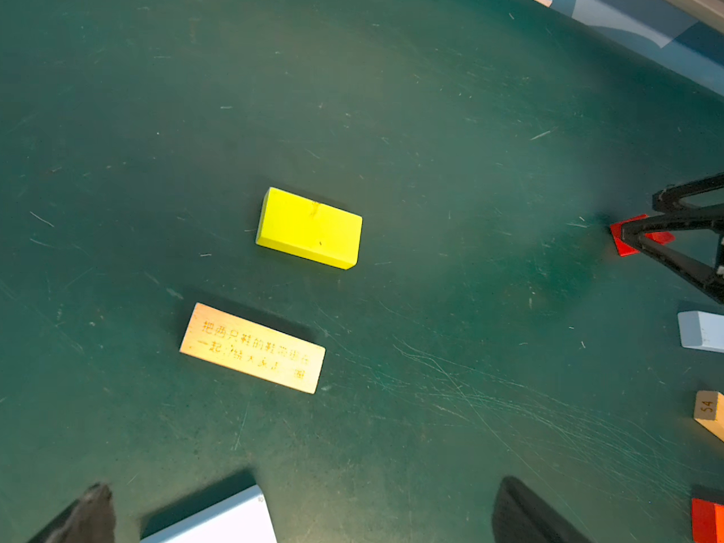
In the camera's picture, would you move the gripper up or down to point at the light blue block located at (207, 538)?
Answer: down
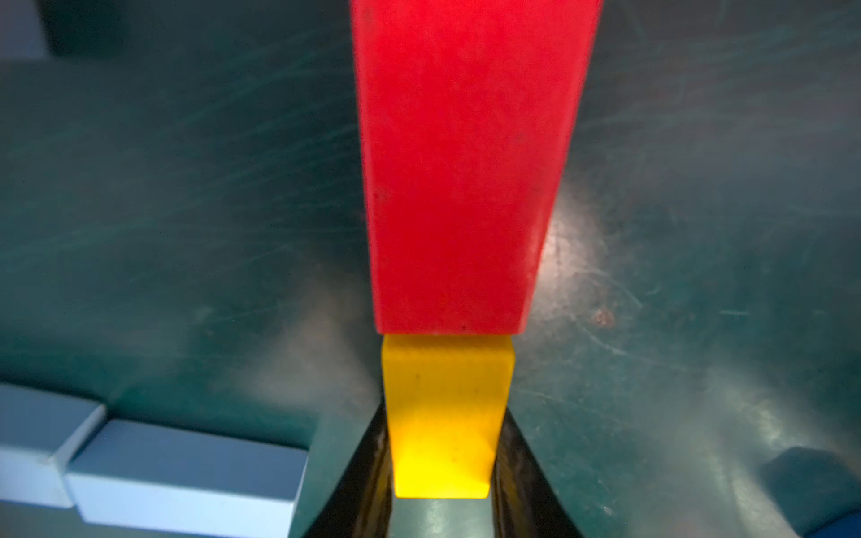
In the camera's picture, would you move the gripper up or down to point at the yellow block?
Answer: up
